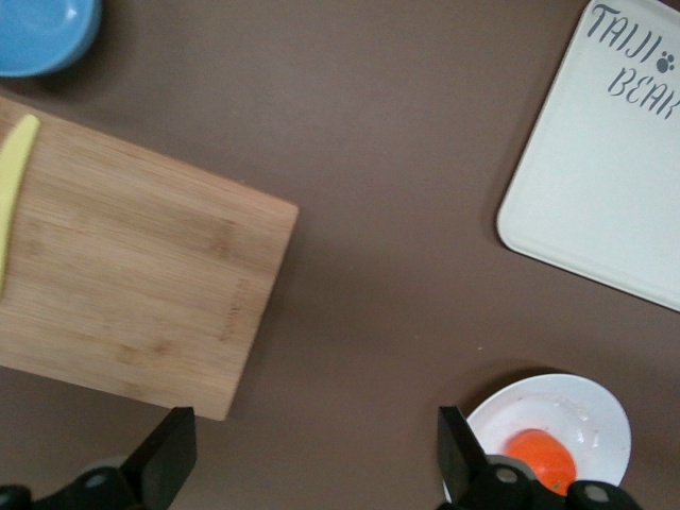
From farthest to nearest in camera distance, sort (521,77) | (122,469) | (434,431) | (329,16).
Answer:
(434,431) → (521,77) → (329,16) → (122,469)

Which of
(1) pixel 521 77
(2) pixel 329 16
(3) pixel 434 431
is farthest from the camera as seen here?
(3) pixel 434 431

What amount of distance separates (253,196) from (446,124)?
199mm

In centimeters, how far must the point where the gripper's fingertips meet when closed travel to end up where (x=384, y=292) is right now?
27.2

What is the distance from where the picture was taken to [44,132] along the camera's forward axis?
13.60 inches

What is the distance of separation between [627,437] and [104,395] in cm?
58.8

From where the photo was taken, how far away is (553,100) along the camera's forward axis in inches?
15.99

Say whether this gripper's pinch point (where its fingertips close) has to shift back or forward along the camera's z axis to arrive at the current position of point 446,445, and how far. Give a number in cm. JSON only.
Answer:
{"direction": "back", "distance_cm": 3.0}

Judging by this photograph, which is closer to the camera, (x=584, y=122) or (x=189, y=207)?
(x=189, y=207)

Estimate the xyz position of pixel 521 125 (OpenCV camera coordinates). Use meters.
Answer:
(0.178, -0.134, 0.411)

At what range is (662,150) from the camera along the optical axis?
16.92 inches

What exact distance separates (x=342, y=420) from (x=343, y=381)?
0.046 meters

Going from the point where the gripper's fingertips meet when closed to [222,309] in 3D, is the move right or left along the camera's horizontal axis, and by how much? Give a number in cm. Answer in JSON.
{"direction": "left", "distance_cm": 10.7}

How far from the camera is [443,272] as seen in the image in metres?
0.433

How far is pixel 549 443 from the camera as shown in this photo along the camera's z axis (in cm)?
46.2

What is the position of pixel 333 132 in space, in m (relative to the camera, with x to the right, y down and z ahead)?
(-0.010, -0.120, 0.390)

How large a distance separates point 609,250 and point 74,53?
0.533 meters

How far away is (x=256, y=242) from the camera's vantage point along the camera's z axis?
0.389m

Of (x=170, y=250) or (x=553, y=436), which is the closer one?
(x=170, y=250)

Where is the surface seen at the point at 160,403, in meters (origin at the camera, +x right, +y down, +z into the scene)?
(-0.185, 0.146, 0.415)

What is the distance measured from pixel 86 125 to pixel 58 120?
0.021 metres

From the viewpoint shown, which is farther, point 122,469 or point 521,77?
point 521,77

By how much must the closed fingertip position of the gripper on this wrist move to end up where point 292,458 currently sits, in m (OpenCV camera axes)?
(-0.046, 0.160, 0.293)

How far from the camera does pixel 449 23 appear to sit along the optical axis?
0.382 meters

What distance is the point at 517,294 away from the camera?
44.9 centimetres

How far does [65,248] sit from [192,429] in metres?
0.303

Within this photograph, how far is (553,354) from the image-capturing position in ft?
1.544
